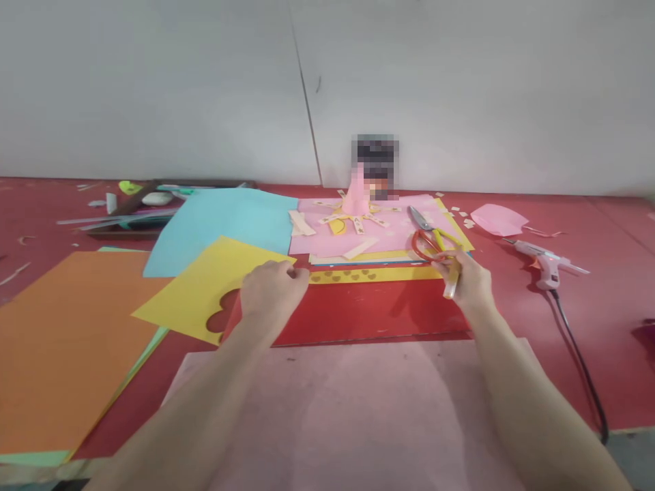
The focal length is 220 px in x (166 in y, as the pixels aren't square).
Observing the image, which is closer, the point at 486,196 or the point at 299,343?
the point at 299,343

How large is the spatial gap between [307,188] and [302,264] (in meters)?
0.291

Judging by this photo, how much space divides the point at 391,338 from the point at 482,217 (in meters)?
0.387

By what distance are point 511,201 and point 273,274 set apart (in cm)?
61.1

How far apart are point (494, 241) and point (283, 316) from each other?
16.85 inches

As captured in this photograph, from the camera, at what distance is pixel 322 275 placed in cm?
35.3

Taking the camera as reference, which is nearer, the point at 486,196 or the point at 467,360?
the point at 467,360

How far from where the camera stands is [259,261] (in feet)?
1.310

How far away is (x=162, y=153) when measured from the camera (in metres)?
0.560

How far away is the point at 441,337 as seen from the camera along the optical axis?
0.281 metres

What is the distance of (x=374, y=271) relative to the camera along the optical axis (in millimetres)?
346

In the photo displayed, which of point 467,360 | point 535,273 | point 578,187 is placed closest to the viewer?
point 467,360

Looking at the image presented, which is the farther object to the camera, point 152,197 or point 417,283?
point 152,197

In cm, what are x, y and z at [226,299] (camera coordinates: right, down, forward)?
(-14.3, 10.6, 36.2)

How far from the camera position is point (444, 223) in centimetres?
43.8

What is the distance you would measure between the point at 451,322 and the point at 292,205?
432mm

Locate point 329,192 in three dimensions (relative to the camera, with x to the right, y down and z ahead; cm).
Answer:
(0.9, -17.6, 54.9)

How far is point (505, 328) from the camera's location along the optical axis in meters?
0.225

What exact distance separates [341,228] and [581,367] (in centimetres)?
45.8

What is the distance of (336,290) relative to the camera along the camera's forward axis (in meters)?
0.346

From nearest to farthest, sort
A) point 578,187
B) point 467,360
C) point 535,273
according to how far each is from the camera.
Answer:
point 467,360, point 535,273, point 578,187

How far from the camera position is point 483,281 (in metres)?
0.259

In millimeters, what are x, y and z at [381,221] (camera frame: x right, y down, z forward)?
(116, -69, 454)
